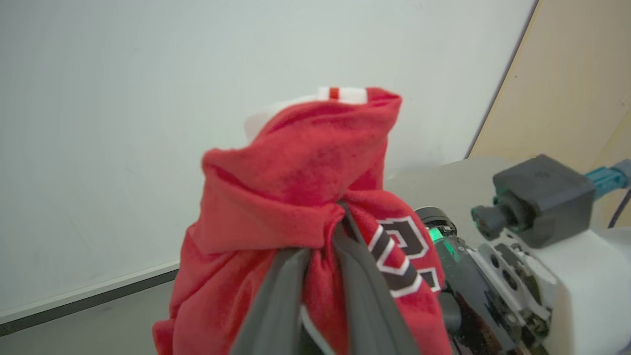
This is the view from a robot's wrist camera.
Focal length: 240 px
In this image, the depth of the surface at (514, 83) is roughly 1207 millimetres.
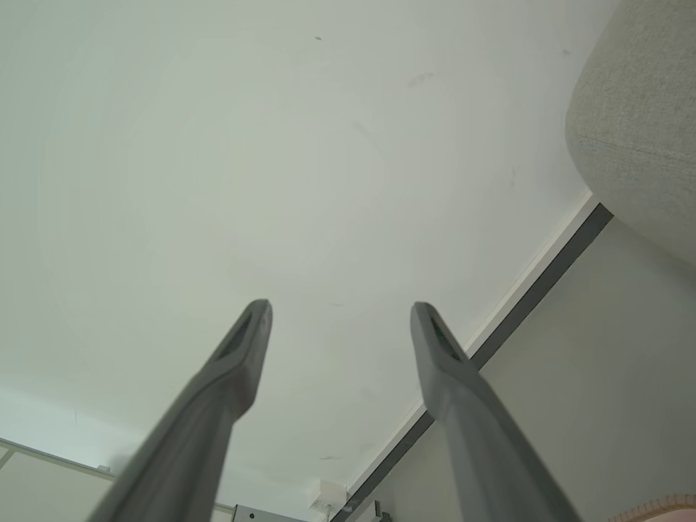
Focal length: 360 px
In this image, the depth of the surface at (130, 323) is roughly 752 millimetres.
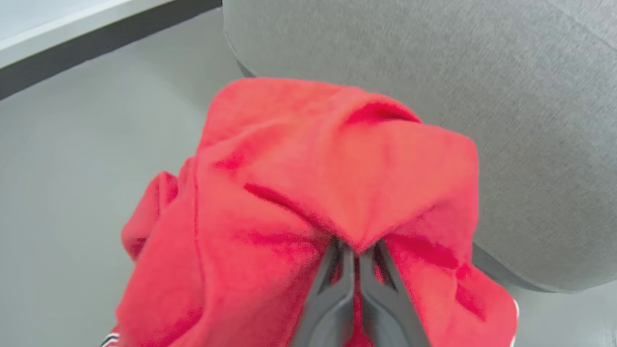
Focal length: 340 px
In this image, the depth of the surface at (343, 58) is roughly 347 millimetres.
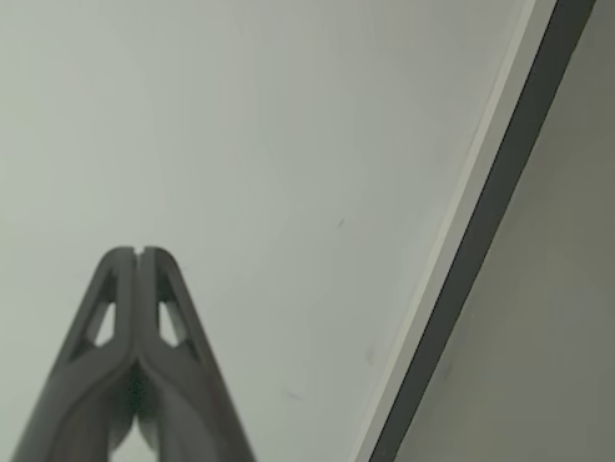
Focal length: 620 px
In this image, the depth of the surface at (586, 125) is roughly 713 millimetres.
